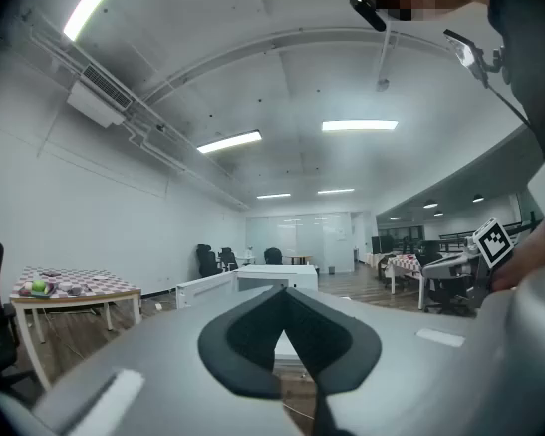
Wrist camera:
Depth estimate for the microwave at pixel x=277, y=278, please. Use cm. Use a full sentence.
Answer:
Seen from the camera, the microwave at pixel x=277, y=278 lies at a depth of 75.7 cm.
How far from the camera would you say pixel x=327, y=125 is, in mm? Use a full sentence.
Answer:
Pixel x=327, y=125 is at a depth of 1973 mm.
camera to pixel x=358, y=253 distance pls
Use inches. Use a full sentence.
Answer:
The camera is separated from pixel x=358, y=253 by 225.2 in.
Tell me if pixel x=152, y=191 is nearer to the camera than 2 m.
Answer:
No.
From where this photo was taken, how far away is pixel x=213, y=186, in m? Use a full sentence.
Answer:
The camera sees pixel x=213, y=186 at a depth of 4.187 m.
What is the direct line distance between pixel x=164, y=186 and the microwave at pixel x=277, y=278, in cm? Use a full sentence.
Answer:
The vector from pixel x=164, y=186 to the microwave at pixel x=277, y=278 has a length of 374.1 cm.
